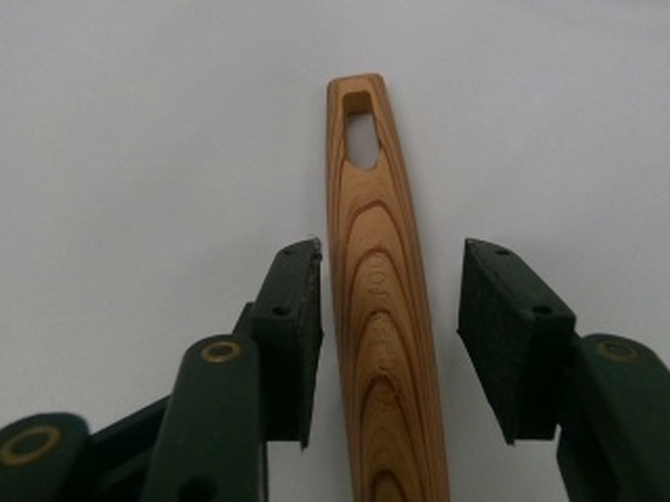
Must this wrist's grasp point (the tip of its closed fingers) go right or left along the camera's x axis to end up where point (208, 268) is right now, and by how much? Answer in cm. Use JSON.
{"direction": "left", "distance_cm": 4.7}

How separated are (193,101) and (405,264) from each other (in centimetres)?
8.0

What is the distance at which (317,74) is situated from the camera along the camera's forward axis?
0.431 ft

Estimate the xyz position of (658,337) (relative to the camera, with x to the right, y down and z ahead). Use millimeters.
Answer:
(82, 22, 112)

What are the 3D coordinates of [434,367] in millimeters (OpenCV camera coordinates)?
(21, 25, 97)

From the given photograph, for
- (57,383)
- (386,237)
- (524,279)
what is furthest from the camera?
(57,383)

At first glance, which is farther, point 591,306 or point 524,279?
point 591,306

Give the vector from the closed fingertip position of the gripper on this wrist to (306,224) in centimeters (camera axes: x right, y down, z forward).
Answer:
(-2.0, -1.5, 1.2)

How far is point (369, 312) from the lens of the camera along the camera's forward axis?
0.10 meters

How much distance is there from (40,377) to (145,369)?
3.1 centimetres

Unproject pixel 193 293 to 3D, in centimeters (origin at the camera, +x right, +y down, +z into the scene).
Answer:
(-3.9, 1.2, 12.7)

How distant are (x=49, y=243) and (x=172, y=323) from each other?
0.04 metres

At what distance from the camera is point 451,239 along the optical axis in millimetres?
121

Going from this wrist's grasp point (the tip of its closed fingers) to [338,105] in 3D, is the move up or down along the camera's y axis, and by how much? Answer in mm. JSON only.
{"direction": "up", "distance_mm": 46}

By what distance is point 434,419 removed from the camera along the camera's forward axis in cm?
9.8

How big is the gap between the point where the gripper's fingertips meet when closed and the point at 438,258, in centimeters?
1.8

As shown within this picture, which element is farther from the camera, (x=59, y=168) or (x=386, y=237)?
(x=59, y=168)

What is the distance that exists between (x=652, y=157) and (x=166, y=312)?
0.452 ft

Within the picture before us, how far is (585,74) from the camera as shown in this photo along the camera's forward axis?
12.3 cm

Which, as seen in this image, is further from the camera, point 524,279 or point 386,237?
point 386,237

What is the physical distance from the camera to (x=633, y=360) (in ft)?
0.21

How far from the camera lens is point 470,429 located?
11.4 cm

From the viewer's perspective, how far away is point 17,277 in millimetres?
134

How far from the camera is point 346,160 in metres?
0.11

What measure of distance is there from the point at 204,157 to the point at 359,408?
3.23 inches

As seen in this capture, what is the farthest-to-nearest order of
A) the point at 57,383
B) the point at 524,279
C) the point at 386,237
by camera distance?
the point at 57,383 > the point at 386,237 > the point at 524,279

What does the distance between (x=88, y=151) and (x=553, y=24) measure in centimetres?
14.0
